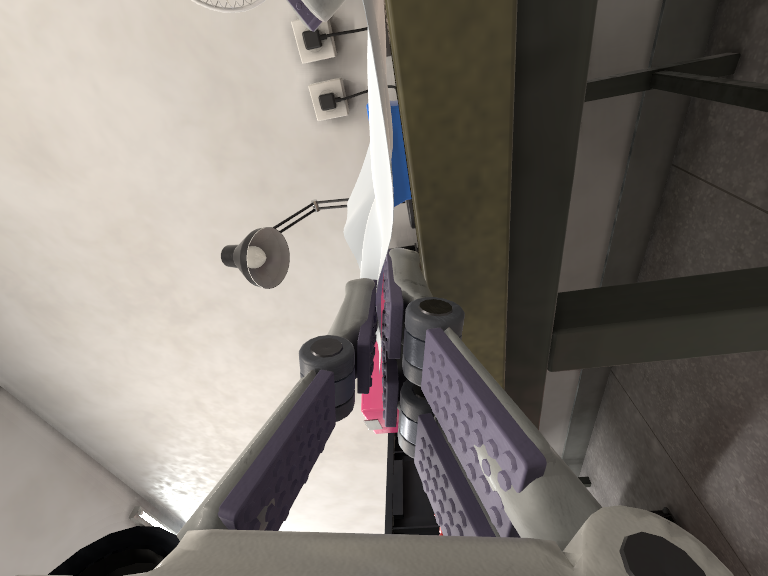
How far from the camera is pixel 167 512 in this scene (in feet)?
8.13

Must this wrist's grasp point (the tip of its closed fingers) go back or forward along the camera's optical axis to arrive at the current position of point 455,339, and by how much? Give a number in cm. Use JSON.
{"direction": "back", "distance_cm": 5.3}

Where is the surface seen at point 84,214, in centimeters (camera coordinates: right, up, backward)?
(-97.3, 23.9, -113.3)

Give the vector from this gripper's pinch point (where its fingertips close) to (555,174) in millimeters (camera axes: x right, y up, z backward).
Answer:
(80, 63, -30)

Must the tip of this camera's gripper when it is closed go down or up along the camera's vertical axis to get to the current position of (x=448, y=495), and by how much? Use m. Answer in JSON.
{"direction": "down", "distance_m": 0.034}

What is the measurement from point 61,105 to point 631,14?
1.46 meters

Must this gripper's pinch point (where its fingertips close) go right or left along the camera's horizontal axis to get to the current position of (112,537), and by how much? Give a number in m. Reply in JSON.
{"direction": "left", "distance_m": 0.035}

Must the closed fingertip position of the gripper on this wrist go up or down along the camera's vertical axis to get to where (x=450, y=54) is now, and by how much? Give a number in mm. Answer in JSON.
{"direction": "up", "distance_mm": 79}

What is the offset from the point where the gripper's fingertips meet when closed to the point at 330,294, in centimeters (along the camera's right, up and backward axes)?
(-19.9, -1.3, -117.8)

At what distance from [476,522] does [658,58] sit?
46.64 inches

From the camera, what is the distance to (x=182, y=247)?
3.934 ft

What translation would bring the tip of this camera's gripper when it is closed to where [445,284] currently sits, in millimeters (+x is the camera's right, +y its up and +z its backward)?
(28, 13, -19)

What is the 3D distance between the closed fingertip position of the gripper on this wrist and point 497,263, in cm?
5.4

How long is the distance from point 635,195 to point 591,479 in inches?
62.64

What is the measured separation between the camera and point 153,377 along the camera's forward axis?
5.277 ft

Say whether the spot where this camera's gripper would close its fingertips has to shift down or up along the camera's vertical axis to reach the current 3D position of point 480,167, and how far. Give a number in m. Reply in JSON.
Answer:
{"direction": "up", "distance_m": 0.053}

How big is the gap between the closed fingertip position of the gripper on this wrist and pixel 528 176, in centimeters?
9.8

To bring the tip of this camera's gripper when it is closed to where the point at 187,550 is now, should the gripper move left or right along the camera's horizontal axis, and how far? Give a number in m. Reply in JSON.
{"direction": "left", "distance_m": 0.020}

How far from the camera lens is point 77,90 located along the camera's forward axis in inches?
36.33

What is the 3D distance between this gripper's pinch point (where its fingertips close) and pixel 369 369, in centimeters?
3.2
